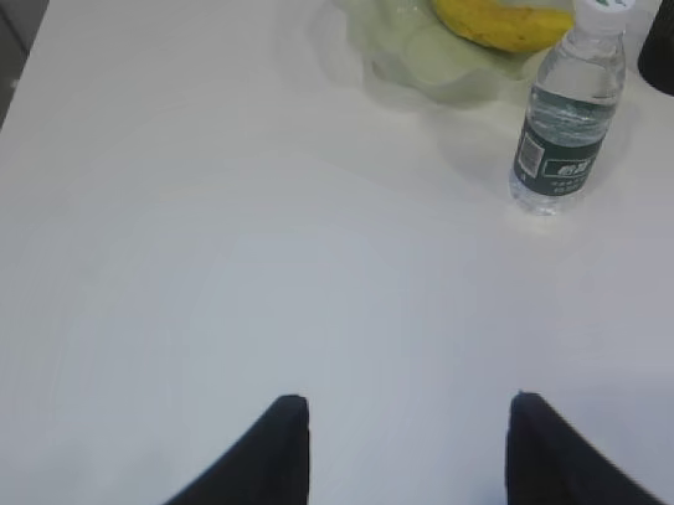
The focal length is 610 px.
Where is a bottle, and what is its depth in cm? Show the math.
Location: (570, 117)
Edges: (531, 86), (614, 116)
Apparent span = sqrt((614 - 531)^2 + (116 - 86)^2) = 88 px
Actual span ≈ 6.0 cm
Depth = focal length * actual span / apparent span = 610 * 6.0 / 88 = 41.6 cm
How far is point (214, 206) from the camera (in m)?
0.51
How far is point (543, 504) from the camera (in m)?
0.10
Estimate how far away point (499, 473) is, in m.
0.39
